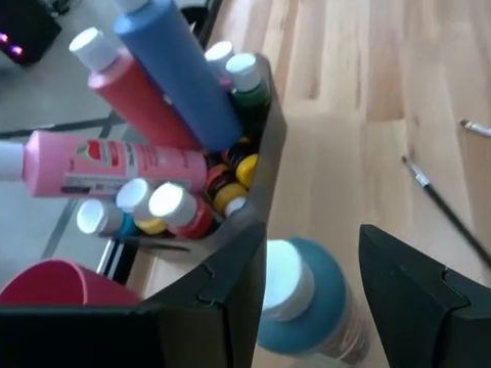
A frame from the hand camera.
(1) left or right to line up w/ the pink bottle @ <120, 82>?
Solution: left
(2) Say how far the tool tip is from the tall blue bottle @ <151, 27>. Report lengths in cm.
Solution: 20 centimetres
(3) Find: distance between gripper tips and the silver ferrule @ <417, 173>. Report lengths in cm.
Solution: 22 centimetres
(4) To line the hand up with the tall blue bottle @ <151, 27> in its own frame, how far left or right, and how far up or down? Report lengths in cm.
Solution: left 10 centimetres, up 8 centimetres
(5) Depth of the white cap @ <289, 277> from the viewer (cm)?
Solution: 12 centimetres
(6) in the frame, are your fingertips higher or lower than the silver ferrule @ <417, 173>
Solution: lower
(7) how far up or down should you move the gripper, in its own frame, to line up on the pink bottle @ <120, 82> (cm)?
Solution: up 4 centimetres
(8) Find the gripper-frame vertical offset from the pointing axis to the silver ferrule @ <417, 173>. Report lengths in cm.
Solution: down 3 centimetres
